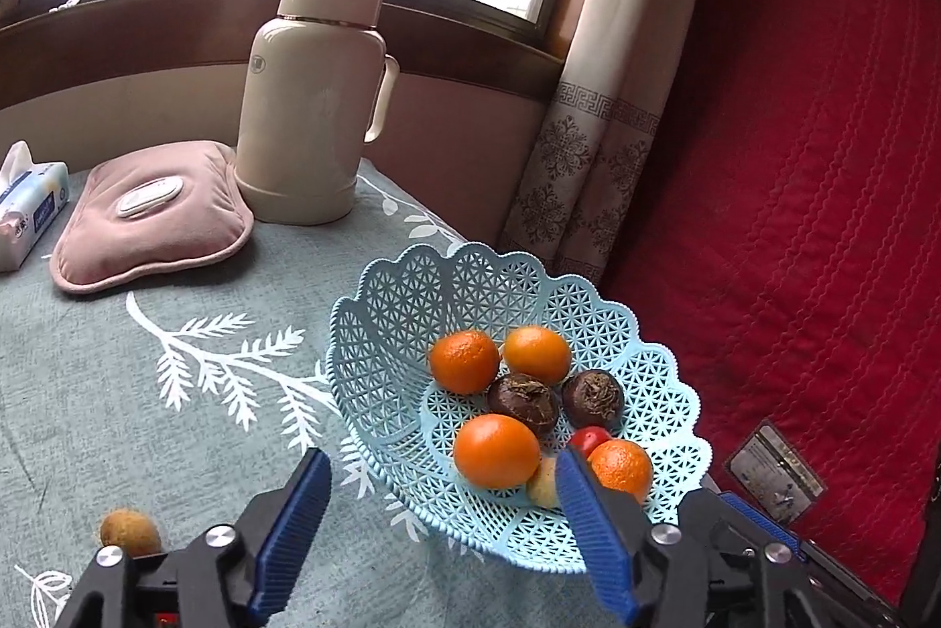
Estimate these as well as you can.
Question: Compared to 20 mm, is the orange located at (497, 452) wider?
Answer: yes

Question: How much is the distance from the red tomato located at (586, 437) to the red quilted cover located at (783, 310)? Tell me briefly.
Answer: Estimated: 839 mm.

